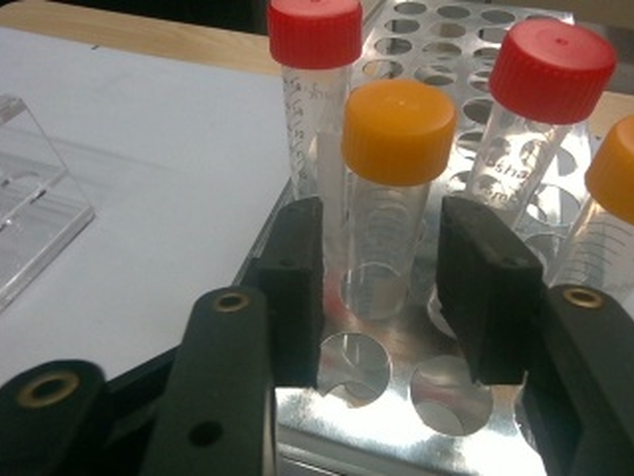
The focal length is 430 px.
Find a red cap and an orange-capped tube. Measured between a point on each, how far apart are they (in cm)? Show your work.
Red cap: pixel (314, 24), depth ~ 8.8 cm
Orange-capped tube: pixel (399, 131), depth ~ 7.4 cm
Gap across the image ~ 3.0 cm
Depth gap = 8.8 - 7.4 = 1.4 cm
Straight-line distance = sqrt(gap across the image**2 + depth gap**2) = sqrt(3.0**2 + 1.4**2) = 3.3 cm
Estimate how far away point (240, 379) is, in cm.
5.5
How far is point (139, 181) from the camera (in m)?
0.255
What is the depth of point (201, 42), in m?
0.414
